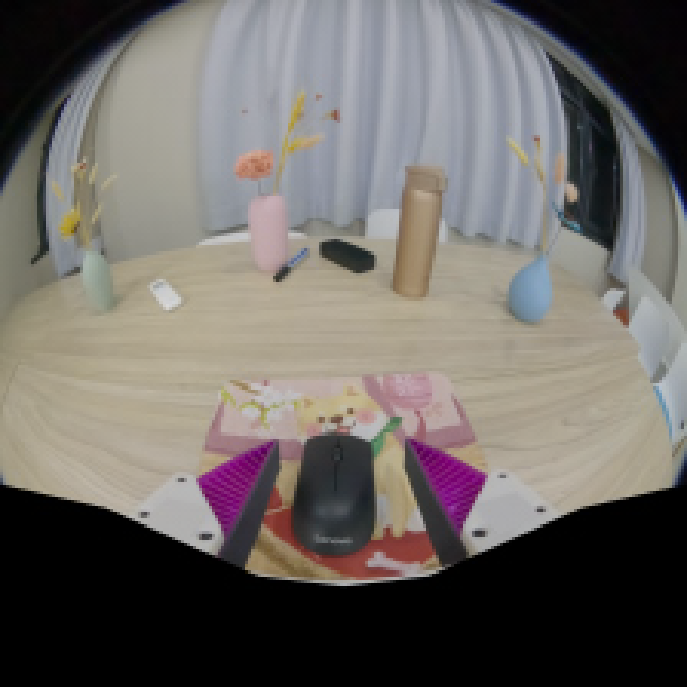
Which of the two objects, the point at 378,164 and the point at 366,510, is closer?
the point at 366,510

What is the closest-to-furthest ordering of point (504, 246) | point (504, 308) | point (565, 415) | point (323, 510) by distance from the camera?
point (323, 510) → point (565, 415) → point (504, 308) → point (504, 246)

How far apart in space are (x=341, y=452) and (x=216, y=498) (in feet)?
0.395

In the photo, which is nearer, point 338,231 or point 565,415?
point 565,415

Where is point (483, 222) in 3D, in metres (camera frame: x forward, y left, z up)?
(0.999, -0.623, 0.539)

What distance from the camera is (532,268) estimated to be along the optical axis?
35.5 cm

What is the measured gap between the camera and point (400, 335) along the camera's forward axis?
0.356 meters

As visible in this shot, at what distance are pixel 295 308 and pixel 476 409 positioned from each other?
0.936ft

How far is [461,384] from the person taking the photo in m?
0.291

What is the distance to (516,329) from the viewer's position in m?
0.388

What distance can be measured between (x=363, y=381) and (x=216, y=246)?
22.26 inches

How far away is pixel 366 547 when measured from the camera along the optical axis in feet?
0.511

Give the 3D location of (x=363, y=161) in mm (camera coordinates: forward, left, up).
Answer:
(825, -72, 670)

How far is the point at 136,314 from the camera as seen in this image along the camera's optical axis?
1.230 ft

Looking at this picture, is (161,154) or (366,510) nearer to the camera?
(366,510)

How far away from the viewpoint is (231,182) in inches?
32.55

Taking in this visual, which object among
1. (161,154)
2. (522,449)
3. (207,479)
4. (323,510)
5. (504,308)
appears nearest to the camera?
(207,479)

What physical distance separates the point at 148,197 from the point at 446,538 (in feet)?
4.470

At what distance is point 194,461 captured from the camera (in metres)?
0.201

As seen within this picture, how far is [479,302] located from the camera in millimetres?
448

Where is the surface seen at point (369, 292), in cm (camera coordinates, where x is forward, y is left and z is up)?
(44.1, -4.3, 8.3)

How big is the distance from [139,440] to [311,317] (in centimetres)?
28.1

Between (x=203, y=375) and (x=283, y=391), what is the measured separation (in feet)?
0.335
